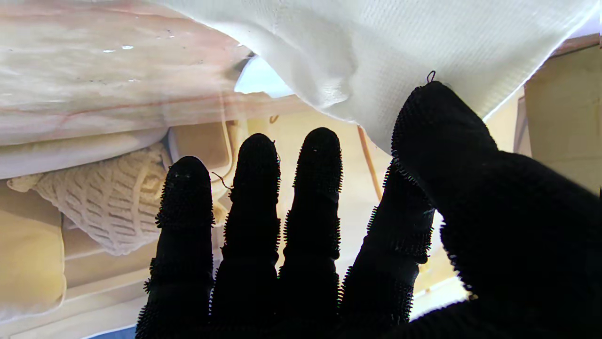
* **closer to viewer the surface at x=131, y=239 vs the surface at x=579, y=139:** surface at x=579, y=139
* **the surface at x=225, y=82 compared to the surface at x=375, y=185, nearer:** surface at x=225, y=82
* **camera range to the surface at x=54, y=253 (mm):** 366
